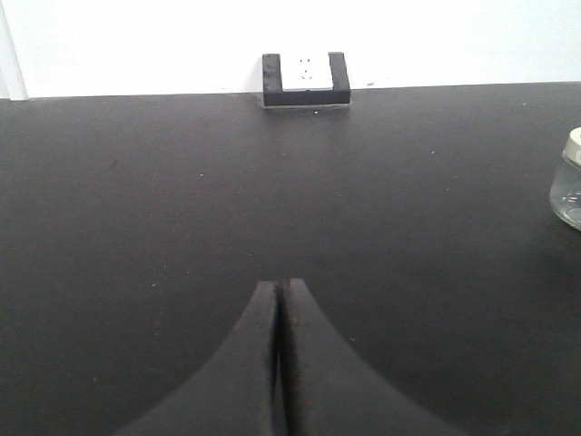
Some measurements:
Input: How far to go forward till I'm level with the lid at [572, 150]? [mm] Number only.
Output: 275
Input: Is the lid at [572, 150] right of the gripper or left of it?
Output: right
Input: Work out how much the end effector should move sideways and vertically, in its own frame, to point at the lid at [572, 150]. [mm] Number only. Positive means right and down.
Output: 260, 33
